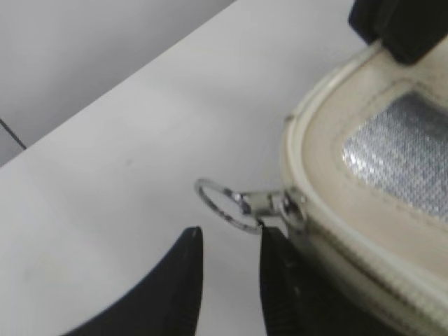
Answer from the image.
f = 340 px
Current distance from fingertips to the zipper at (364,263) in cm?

Approximately 5.0 centimetres.

